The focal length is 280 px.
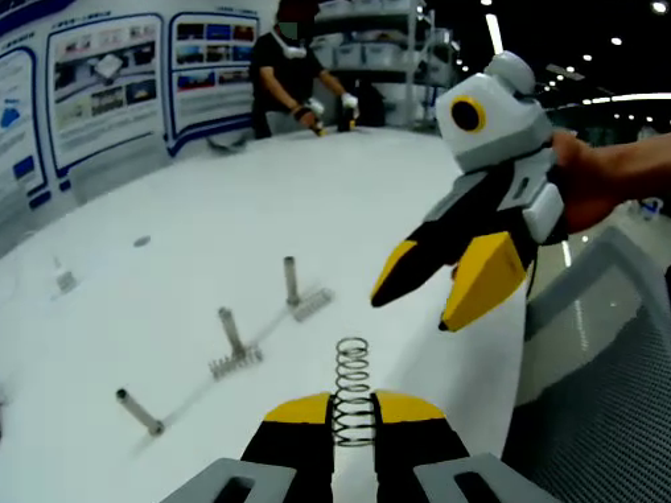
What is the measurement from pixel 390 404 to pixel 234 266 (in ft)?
1.075

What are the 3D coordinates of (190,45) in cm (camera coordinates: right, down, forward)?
(-118.4, -168.2, 159.2)

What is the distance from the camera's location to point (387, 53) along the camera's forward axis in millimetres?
1984

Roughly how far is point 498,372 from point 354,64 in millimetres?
2739

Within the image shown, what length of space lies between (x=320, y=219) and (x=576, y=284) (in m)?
0.411

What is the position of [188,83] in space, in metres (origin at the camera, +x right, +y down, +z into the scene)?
(-1.209, -1.379, 1.763)

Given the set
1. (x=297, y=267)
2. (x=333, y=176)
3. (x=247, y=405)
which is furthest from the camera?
(x=333, y=176)

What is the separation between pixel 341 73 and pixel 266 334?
2.778m

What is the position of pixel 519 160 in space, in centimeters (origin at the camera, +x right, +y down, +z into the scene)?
(11.9, -6.1, 14.8)

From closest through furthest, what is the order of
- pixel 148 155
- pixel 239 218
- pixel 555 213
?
1. pixel 555 213
2. pixel 239 218
3. pixel 148 155

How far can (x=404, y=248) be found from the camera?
16.6 centimetres

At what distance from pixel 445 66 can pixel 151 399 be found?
3.695m

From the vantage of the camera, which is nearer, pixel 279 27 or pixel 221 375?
pixel 221 375

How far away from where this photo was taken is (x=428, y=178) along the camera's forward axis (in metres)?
0.738

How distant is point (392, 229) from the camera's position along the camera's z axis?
1.524 ft

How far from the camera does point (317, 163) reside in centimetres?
84.5

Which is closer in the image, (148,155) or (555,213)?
(555,213)

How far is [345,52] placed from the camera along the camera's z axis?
2.186 meters

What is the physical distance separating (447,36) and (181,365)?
390.0 cm

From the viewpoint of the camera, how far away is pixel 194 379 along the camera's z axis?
0.217m

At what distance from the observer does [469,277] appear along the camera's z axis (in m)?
0.113

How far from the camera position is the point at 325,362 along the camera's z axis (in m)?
0.242
